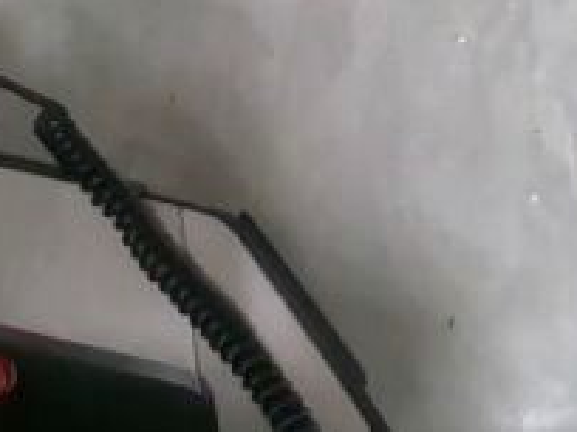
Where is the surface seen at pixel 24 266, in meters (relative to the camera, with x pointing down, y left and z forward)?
(0.028, 0.148, 0.506)

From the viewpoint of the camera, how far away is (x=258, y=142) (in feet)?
2.45

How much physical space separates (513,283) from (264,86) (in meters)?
0.25

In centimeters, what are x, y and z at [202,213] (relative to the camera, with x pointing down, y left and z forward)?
(-0.2, 4.8, 50.5)

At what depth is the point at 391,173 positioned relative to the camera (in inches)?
29.20

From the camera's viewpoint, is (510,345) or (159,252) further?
(510,345)

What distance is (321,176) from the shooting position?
2.440 feet

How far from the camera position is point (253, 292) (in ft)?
1.64

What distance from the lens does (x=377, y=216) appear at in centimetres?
74.1

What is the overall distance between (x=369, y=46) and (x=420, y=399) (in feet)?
0.92

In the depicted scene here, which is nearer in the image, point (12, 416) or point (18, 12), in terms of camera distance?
point (12, 416)

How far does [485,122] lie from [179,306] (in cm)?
34.8

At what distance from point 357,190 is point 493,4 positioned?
18.3cm

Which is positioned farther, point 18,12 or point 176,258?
point 18,12

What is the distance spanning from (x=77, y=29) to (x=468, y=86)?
12.60 inches

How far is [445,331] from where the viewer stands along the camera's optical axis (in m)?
0.74

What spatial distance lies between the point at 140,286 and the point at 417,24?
1.183ft

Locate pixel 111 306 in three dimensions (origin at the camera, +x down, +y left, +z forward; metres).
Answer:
(0.049, 0.098, 0.504)

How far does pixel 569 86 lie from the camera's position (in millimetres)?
740

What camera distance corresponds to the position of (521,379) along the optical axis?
2.409 feet

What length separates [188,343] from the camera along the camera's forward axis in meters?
0.50
